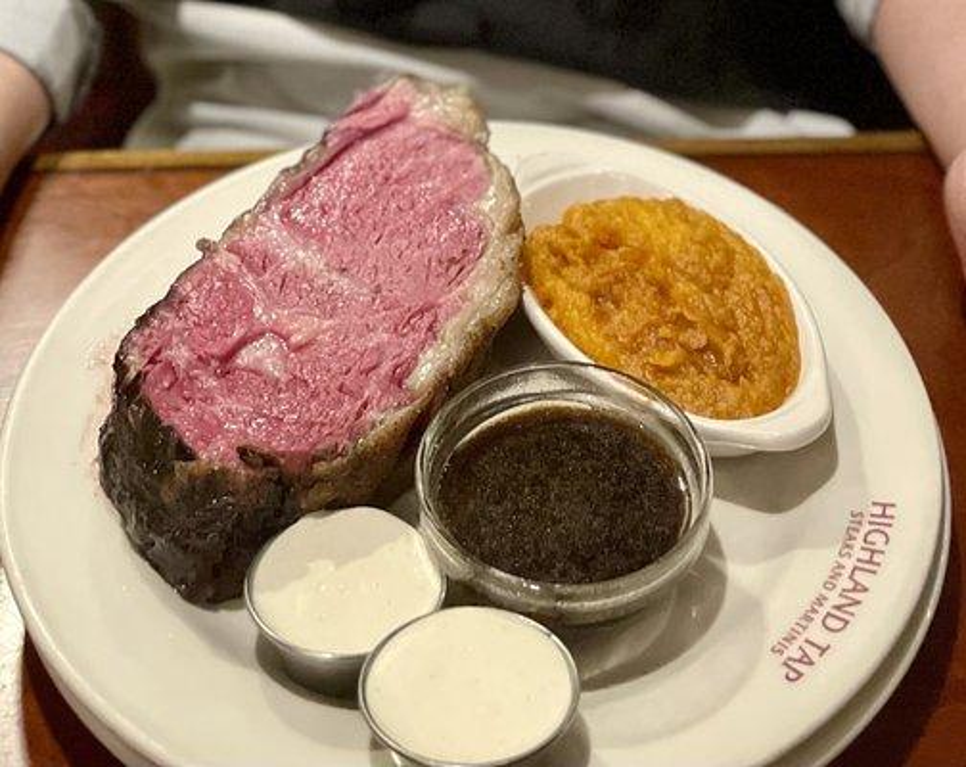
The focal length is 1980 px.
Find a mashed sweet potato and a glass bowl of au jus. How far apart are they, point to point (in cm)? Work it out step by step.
Mashed sweet potato: pixel (669, 302), depth ≈ 65.9 cm
Glass bowl of au jus: pixel (562, 493), depth ≈ 60.3 cm
Difference in the image plane ≈ 7.2 cm
Depth difference = 65.9 - 60.3 = 5.6 cm
Distance = √(difference in the image plane² + depth difference²) = √(7.2² + 5.6²) = 9.1 cm
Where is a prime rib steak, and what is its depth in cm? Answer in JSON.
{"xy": [311, 334], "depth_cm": 62.7}
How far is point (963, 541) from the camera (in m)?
0.631
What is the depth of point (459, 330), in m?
0.635
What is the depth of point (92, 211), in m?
0.743
